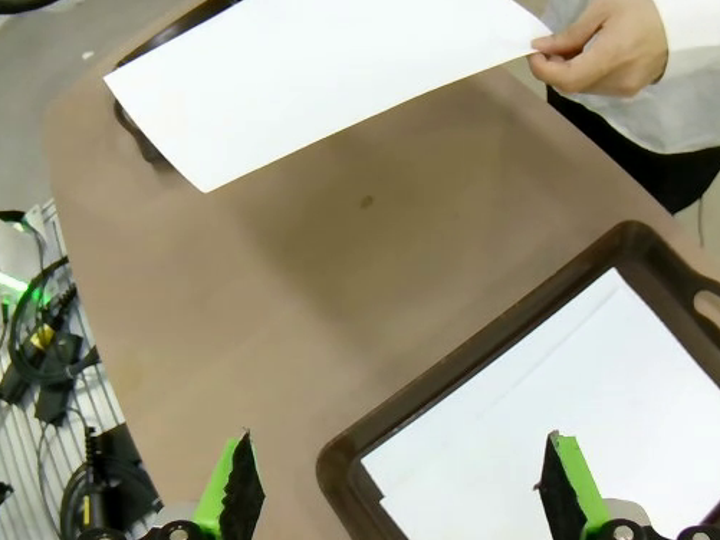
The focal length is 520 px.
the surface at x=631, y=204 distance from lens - 19.1 inches
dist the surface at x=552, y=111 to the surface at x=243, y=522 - 22.0 inches
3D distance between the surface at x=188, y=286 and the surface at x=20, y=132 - 99.4 inches
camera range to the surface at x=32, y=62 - 103.2 inches
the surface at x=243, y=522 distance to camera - 4.6 inches
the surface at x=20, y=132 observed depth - 91.4 inches
